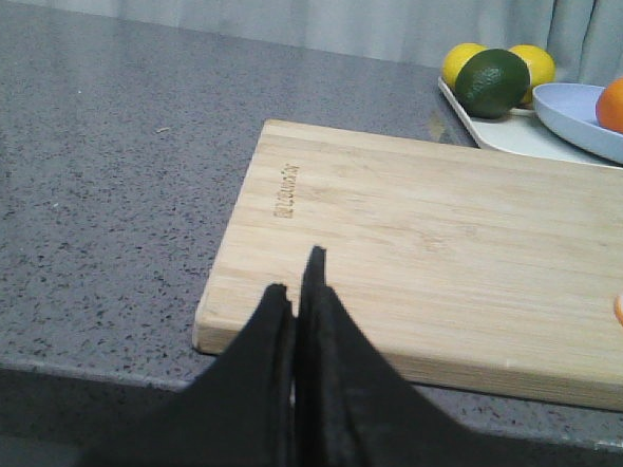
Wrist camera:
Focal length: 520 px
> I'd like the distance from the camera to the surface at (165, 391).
7.5 inches
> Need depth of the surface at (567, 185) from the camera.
14.3 inches
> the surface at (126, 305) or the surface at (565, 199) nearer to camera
the surface at (126, 305)
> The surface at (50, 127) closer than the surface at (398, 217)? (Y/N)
N
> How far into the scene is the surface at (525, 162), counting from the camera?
15.5 inches
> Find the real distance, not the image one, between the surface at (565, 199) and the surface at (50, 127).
14.2 inches
